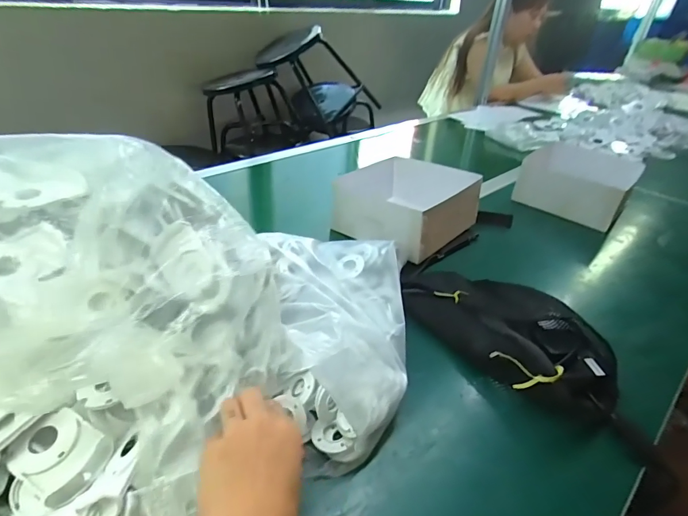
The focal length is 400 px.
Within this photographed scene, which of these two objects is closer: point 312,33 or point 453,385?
point 453,385

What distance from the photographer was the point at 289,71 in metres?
1.77

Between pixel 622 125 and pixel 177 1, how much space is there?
1792 mm

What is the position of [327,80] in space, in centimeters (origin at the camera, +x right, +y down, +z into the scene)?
(-8.5, -93.5, 213.3)

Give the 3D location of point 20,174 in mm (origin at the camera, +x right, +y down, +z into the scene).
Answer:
(-364, -94, 455)

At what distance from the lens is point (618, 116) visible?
1.39m

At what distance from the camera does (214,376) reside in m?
0.39

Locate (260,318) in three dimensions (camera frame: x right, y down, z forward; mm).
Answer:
(-92, 66, 445)

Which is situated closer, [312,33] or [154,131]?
[312,33]

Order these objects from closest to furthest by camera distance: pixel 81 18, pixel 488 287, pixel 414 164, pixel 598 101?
pixel 488 287 < pixel 414 164 < pixel 81 18 < pixel 598 101

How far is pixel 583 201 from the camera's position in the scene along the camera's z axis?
827 mm

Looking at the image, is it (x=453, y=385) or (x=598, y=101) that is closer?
(x=453, y=385)

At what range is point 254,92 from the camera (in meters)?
1.92

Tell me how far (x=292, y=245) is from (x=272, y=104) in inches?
59.90

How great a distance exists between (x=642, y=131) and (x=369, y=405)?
1415mm

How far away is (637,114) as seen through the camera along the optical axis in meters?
1.34

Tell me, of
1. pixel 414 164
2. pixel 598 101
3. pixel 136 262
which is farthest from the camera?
pixel 598 101

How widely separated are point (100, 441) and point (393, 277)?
37.8 centimetres

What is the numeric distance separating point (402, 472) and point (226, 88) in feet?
5.59

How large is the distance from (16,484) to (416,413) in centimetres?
37.0

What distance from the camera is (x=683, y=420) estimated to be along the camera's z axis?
119.4 centimetres

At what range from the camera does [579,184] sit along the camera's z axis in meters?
0.82

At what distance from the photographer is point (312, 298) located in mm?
491
